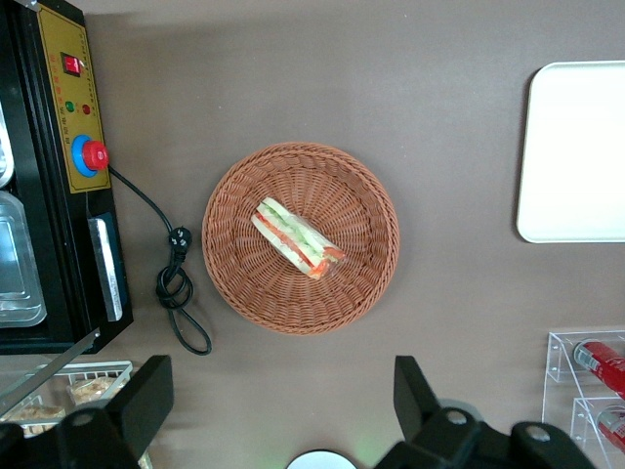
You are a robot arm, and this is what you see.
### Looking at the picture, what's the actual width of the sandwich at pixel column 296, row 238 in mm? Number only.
54

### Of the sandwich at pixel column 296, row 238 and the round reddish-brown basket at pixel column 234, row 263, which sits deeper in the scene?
round reddish-brown basket

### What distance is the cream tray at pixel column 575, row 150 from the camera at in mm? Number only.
569

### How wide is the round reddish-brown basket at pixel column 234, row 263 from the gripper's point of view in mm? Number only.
290

